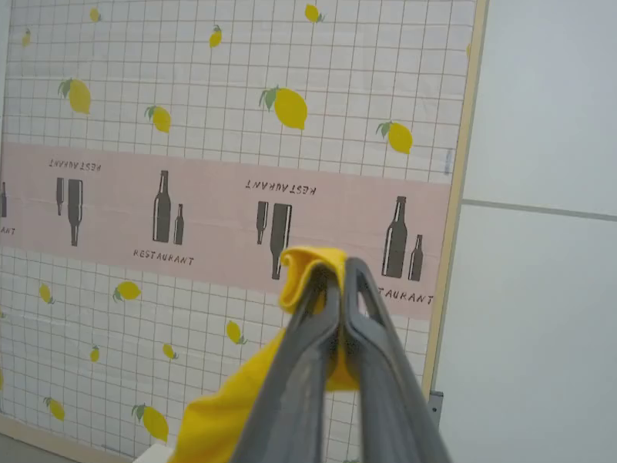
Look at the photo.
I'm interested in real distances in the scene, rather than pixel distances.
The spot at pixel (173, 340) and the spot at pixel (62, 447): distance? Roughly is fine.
54 centimetres

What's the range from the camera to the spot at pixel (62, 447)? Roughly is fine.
113 centimetres

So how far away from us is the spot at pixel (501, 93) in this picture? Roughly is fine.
91 centimetres

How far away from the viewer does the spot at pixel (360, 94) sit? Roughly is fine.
83 centimetres

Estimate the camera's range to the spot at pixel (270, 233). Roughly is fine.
91 centimetres

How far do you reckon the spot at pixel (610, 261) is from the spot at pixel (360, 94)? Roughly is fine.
72 centimetres

